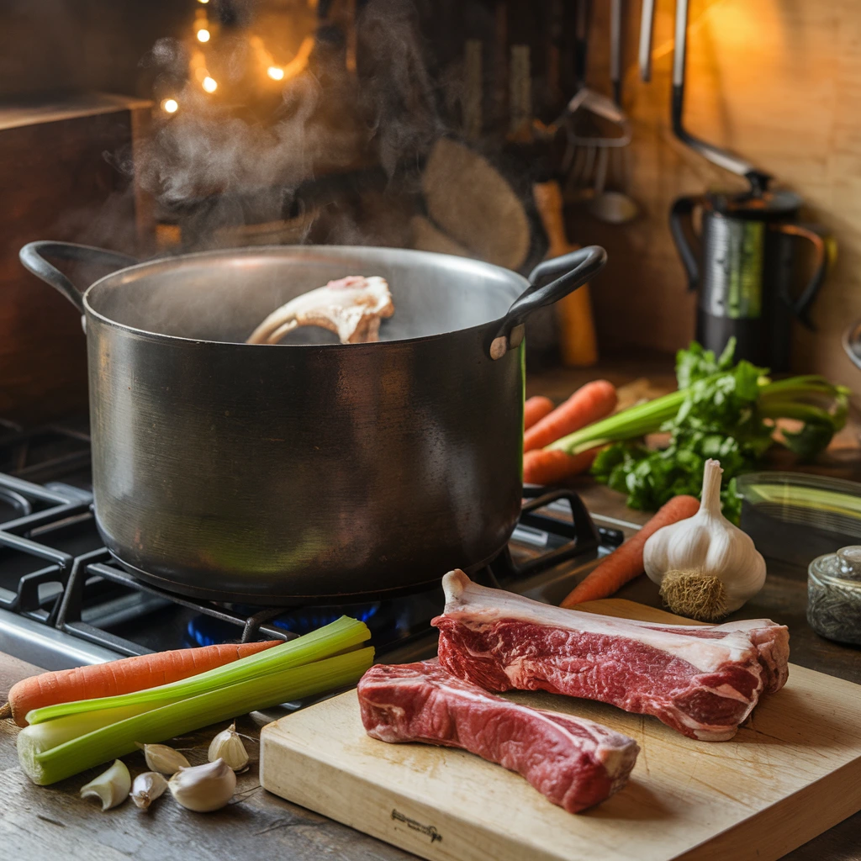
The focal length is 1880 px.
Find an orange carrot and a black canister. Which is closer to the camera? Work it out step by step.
Orange carrot: at (629, 554), depth ≈ 118.3 cm
Black canister: at (749, 270), depth ≈ 160.8 cm
Compare the depths: 118.3 < 160.8
Closer to the camera: orange carrot
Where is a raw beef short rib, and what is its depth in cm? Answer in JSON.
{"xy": [612, 657], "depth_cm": 99.4}
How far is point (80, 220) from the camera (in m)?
1.40
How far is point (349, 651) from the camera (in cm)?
106.6
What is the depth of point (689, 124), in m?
1.74
